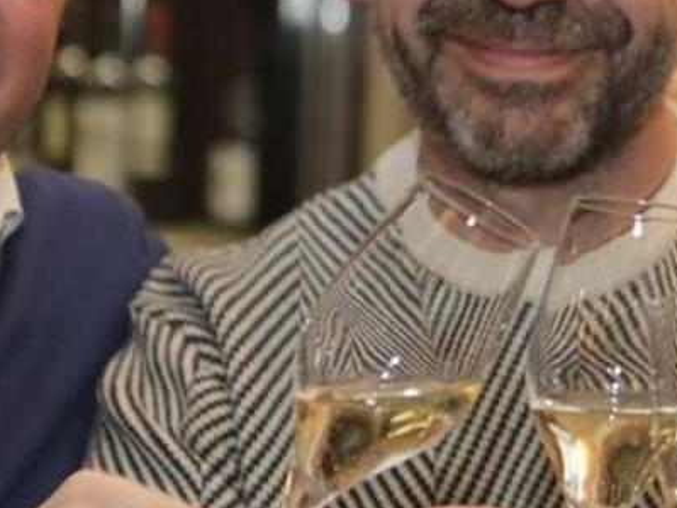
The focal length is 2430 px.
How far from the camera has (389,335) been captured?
4.99ft

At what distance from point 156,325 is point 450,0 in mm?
380

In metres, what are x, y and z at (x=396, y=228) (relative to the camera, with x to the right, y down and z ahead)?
(0.04, -0.02, 1.59)

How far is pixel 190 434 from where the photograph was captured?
2.03 metres

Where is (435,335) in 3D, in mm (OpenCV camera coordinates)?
(60, 51, 1521)

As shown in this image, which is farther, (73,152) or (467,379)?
(73,152)

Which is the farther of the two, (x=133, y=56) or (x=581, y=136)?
(x=133, y=56)

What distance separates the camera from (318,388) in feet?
4.93

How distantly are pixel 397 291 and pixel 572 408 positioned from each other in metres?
0.14

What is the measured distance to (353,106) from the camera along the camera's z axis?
404 centimetres

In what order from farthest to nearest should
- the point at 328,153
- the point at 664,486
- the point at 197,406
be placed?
the point at 328,153 → the point at 197,406 → the point at 664,486

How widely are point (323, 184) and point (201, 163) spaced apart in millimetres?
350

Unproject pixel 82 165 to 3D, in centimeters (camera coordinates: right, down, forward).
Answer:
(-43, -15, 417)

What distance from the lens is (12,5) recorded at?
7.08 feet

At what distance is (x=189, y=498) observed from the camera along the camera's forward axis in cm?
200

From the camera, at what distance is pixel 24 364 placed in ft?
7.12

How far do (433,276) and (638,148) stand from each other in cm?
76

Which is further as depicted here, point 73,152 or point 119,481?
point 73,152

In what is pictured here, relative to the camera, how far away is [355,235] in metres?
2.19

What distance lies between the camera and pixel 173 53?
14.0 feet

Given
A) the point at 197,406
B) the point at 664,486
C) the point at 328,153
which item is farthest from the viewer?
the point at 328,153

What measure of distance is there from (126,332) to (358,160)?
1.77 metres

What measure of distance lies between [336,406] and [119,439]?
2.05 feet
